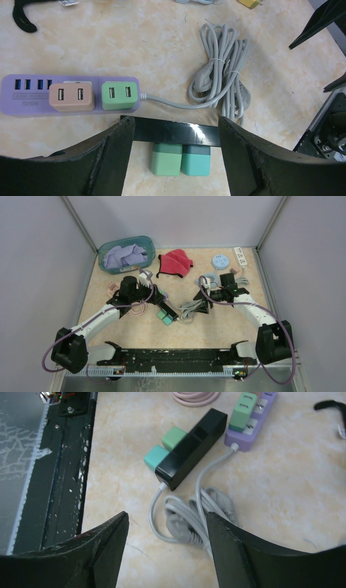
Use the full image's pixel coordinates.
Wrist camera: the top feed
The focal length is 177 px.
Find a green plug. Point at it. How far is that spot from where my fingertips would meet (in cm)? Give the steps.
Where the fingertips would meet: at (175, 121), depth ≈ 14.9 cm
Green plug: at (119, 95), depth ≈ 19.9 cm
Ahead = object depth - fingertip depth = 19.9 - 14.9 = 5.0 cm
Right of the fingertips ≈ -6.4 cm
Down from the fingertips ≈ -2.2 cm
Straight-line distance = sqrt(ahead^2 + right^2 + down^2) = sqrt(5.0^2 + (-6.4)^2 + (-2.2)^2) = 8.4 cm
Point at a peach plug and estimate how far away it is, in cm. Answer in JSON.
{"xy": [71, 97], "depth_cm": 18.3}
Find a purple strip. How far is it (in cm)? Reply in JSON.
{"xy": [25, 96], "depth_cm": 20.5}
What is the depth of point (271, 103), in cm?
38.7
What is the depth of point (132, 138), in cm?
14.4
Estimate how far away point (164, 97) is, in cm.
30.0
